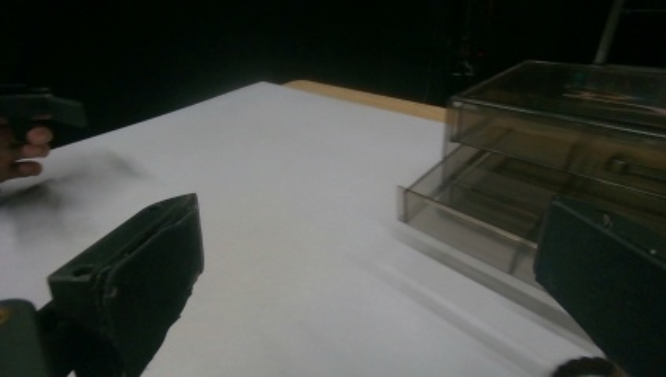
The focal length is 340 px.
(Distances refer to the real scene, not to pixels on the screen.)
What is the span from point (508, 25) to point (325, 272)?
5.190 ft

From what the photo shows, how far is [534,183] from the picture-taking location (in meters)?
0.221

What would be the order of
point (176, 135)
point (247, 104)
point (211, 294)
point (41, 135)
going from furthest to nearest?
1. point (247, 104)
2. point (176, 135)
3. point (41, 135)
4. point (211, 294)

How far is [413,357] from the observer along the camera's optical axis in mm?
192

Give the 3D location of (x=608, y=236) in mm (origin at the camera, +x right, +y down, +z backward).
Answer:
(53, 9, -65)

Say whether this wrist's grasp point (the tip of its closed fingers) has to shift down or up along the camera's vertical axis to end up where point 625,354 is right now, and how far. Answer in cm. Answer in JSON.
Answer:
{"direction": "down", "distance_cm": 2.4}

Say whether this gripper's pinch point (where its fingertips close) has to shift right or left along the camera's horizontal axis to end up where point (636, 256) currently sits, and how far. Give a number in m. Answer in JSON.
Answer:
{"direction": "right", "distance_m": 0.045}

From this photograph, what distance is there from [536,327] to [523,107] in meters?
0.134

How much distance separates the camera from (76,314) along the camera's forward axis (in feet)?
0.174

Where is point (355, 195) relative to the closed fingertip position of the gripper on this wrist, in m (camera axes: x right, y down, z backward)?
(0.014, 0.001, -0.221)

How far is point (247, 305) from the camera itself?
23.5 centimetres

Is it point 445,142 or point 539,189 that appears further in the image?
point 445,142

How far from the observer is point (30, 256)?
0.993ft

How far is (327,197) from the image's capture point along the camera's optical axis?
0.336 m

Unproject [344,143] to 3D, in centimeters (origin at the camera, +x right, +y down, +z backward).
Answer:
(1.6, -5.6, -43.4)

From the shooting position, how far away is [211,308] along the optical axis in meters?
0.235

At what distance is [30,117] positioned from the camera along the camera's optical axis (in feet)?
1.134

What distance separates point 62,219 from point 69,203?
33mm

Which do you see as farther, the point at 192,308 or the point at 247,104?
the point at 247,104

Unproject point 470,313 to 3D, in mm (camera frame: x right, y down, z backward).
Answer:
(86, 78, -213)

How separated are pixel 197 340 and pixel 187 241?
172 mm

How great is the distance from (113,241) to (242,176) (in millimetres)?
331

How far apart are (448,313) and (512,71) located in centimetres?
21.2

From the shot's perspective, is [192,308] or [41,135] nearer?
[192,308]

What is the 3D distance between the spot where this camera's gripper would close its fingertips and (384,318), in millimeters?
131

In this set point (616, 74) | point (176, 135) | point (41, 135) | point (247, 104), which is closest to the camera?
point (616, 74)

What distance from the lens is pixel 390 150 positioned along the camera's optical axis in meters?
0.406
